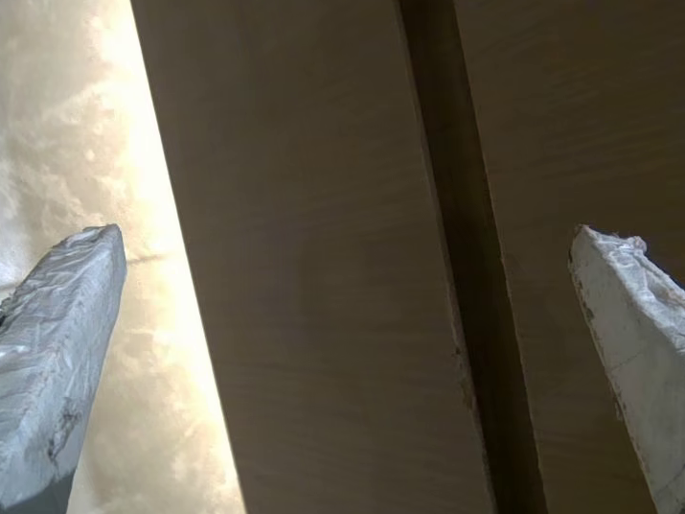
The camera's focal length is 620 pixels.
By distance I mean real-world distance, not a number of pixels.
Euclidean distance the point at 147,319 to the point at 141,478: 0.168 m
the point at 157,337 depth estimate: 0.659 m
depth of the point at 144,238: 0.663 m
the point at 15,111 observed depth: 0.592 m
the point at 141,478 distance to camera: 0.629 m
the point at 42,205 depth: 0.599 m
the point at 147,319 distance from lens: 0.653 m
sensor-to-point at 121,365 distance: 0.631 m
